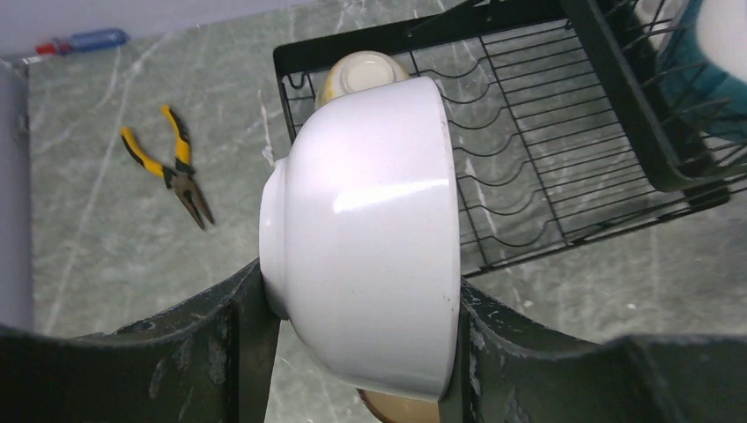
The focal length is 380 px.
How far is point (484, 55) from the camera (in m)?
0.484
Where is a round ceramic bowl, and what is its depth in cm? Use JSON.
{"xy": [358, 219], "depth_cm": 8.9}
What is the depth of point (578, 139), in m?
0.457
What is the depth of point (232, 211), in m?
0.431
